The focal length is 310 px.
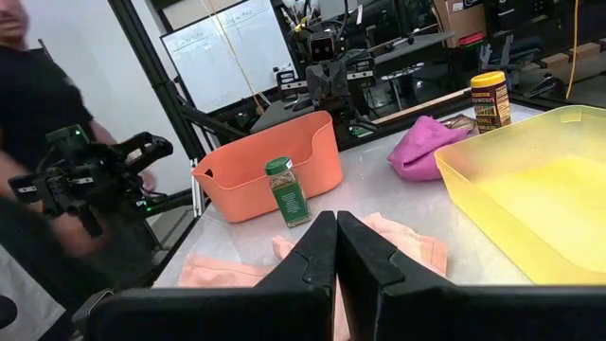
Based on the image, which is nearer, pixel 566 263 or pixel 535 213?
pixel 566 263

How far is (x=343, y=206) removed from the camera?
500 mm

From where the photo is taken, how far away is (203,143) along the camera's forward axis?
0.78 metres

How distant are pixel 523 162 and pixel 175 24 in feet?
12.10

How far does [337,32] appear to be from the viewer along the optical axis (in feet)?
1.97

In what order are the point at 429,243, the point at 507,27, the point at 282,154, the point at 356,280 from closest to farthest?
1. the point at 356,280
2. the point at 429,243
3. the point at 282,154
4. the point at 507,27

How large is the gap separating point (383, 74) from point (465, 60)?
165.1 cm

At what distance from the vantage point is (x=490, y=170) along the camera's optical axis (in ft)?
1.33

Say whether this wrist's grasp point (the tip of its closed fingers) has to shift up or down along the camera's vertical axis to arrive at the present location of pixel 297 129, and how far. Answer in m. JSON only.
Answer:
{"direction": "up", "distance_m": 0.111}

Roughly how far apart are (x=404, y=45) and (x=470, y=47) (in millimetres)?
1384

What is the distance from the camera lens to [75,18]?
9.739 feet

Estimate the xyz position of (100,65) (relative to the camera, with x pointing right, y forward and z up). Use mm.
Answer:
(-2136, 3122, 1080)

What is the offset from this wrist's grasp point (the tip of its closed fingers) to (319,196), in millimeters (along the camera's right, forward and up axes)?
(9, 454, -28)

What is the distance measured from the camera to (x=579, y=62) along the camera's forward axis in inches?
118.25

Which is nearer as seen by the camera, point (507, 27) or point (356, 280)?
point (356, 280)

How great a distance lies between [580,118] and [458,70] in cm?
235.8

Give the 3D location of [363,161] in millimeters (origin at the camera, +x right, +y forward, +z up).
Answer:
(114, 644, 20)

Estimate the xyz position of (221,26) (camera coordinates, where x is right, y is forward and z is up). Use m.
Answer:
(-0.871, 3.035, 1.431)

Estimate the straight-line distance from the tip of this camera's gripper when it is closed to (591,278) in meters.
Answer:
0.19

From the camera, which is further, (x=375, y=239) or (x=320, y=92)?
(x=320, y=92)

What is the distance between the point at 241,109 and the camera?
334.0cm

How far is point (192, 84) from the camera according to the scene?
10.588 feet

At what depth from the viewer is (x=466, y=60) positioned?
7.646 feet

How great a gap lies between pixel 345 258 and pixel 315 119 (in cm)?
60.1

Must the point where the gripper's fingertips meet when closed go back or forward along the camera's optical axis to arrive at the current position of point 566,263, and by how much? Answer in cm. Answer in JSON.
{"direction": "forward", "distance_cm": 9.3}

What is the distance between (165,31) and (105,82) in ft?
2.69

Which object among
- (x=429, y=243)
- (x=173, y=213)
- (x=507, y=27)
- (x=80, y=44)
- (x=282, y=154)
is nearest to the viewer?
(x=429, y=243)
